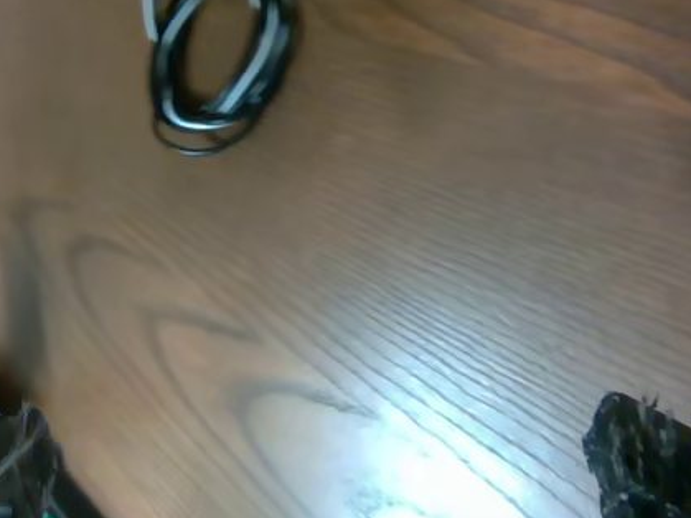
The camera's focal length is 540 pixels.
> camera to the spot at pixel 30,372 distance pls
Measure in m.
Its depth is about 0.455 m.
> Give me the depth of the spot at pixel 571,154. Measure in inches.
9.2 in from the camera.
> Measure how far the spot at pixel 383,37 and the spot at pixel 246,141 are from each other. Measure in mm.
The distance is about 103 mm.
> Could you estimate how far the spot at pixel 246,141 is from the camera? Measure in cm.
The camera is 32.7 cm from the spot at pixel 246,141.
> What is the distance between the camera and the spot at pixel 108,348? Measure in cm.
Depth: 39.6 cm.
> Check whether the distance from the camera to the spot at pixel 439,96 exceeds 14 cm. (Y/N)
Y.
